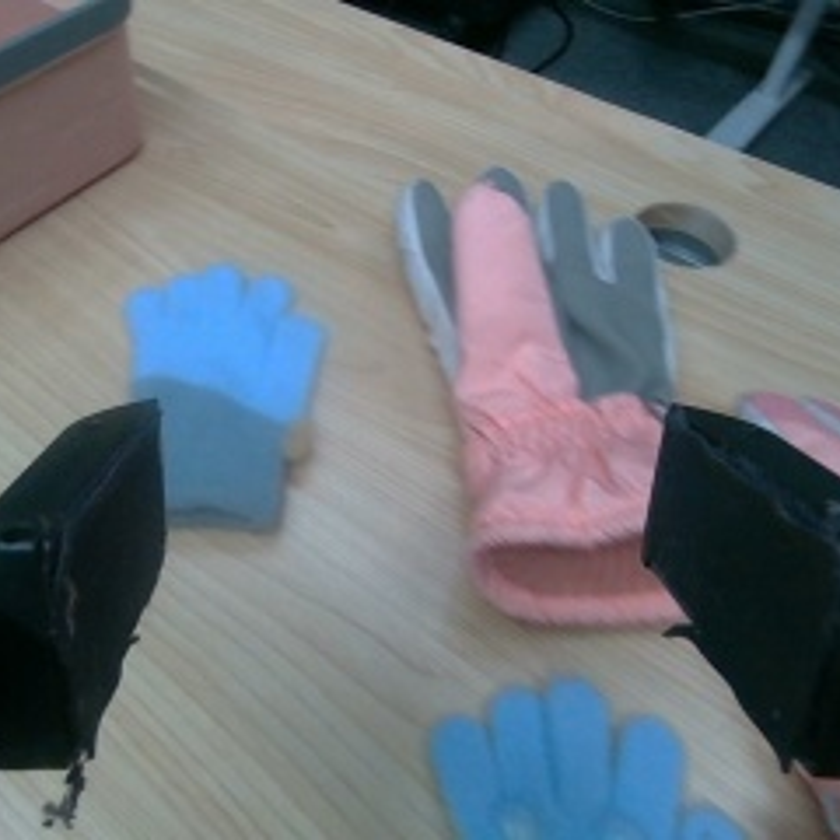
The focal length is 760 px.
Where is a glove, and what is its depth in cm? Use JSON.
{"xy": [537, 778], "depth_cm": 22.3}
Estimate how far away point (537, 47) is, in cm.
164.4
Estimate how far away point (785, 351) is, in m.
0.329
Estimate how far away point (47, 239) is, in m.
0.374
